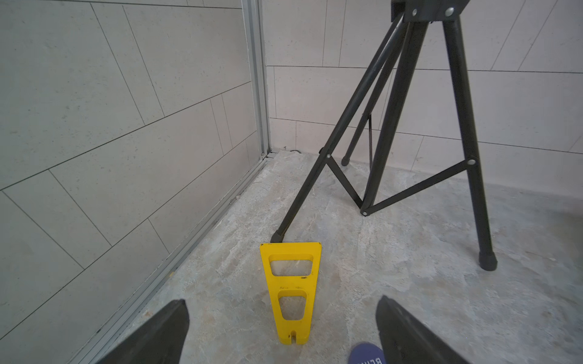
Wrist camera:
- How much do the fingers need to go left or right to get in line with the flat yellow wedge-shaped plate near (291, 293)? Answer in a sentence.
- Centering the tool tip on the flat yellow wedge-shaped plate near (291, 293) calls for a sideways translation of 1.0 centimetres to the right.
- find the forward offset of the flat yellow wedge-shaped plate near (291, 293) from the fingertips along the tool axis
Answer in a sentence.
- The forward offset of the flat yellow wedge-shaped plate near (291, 293) from the gripper's fingertips along the tool axis is 11.7 centimetres.
